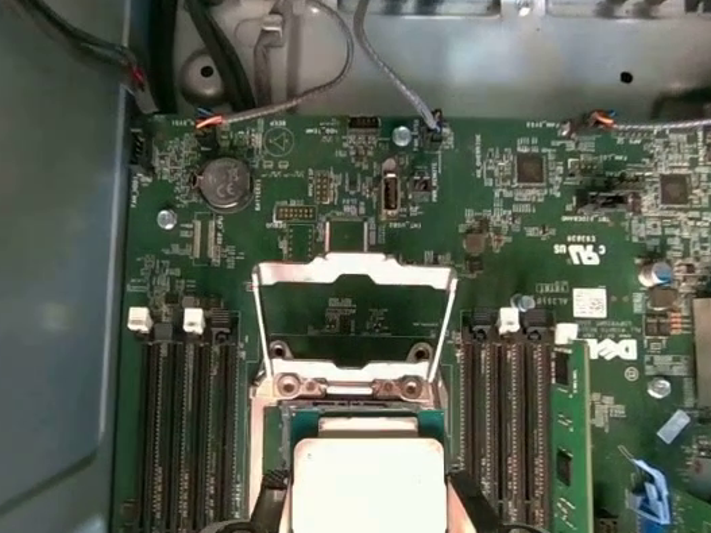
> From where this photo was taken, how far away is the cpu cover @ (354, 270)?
6.2 inches
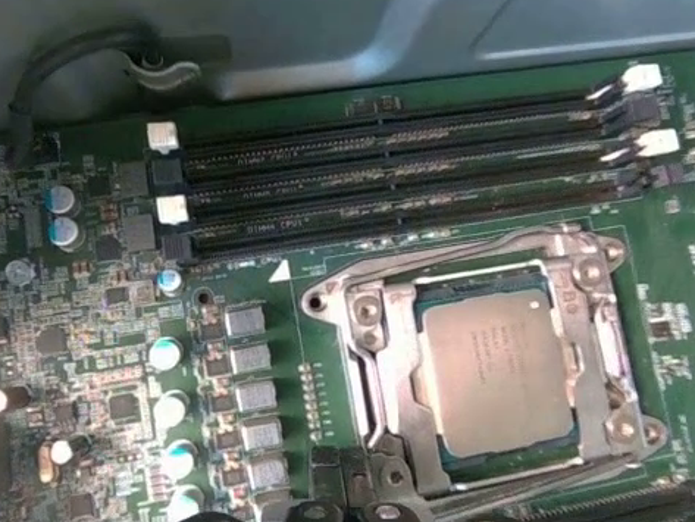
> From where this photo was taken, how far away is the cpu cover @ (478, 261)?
7.0 inches
